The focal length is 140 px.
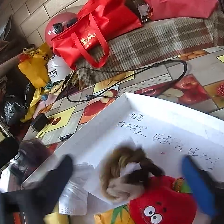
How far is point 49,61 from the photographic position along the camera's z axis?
0.77 metres

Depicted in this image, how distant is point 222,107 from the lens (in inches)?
7.60

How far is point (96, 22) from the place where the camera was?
1.574ft

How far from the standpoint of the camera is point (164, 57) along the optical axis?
0.53 metres

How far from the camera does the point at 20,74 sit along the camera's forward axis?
96.7 cm

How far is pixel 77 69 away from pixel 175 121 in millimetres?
548

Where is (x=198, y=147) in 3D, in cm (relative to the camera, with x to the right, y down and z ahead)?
(11.7, 4.9, 16.7)

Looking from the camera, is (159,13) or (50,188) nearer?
(50,188)

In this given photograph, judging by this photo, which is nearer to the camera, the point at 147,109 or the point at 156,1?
the point at 147,109

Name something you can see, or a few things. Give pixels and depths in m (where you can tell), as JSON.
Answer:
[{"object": "black cable", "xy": [156, 64]}, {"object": "white shallow box", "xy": [178, 107], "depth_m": 0.198}, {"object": "white face mask", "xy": [75, 193], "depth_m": 0.164}, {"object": "black charger", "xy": [40, 121], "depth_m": 0.476}, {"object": "plaid blanket", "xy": [164, 36], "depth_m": 0.477}, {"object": "red plush apple", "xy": [161, 212], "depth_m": 0.084}]

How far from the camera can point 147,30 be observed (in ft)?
1.58

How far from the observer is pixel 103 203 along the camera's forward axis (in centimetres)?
17.0

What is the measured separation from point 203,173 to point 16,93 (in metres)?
1.12

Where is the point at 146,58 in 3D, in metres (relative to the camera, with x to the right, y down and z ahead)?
(0.138, -0.218, 0.554)

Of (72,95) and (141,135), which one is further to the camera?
(72,95)

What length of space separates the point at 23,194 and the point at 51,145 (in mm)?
314

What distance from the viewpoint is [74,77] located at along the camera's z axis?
0.75 meters

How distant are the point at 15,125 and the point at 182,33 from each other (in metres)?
1.22
